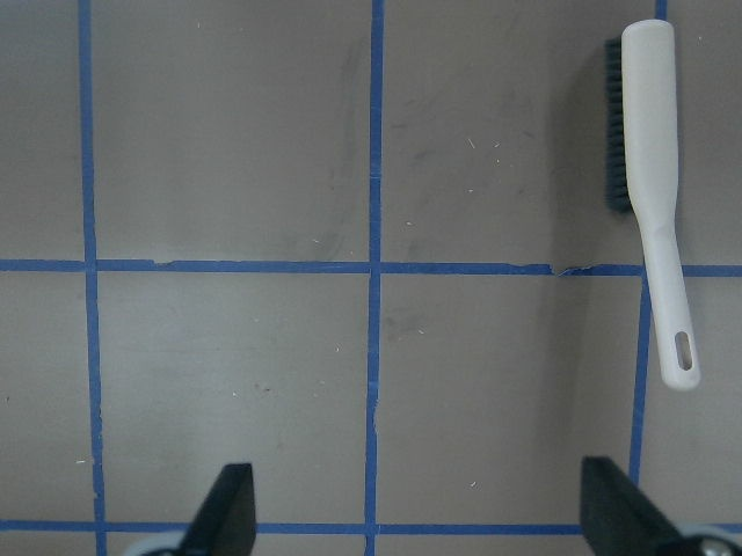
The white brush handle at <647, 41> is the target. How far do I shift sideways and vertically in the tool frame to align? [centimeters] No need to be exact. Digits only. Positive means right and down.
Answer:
(19, -21)
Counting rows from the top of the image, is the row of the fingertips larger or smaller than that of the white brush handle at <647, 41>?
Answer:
larger
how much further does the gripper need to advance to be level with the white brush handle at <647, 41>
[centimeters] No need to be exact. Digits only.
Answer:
26
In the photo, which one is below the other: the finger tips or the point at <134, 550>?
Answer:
the point at <134, 550>
